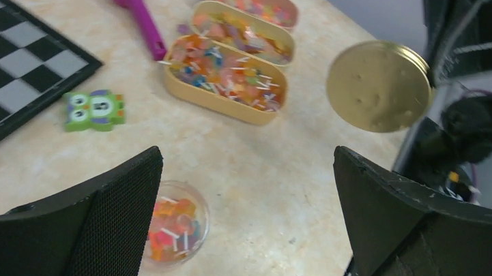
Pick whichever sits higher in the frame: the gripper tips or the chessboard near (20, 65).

the chessboard near (20, 65)

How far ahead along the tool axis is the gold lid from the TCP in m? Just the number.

0.091

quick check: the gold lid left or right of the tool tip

right

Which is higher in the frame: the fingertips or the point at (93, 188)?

the fingertips

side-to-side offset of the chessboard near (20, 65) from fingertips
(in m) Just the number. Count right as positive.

-0.287

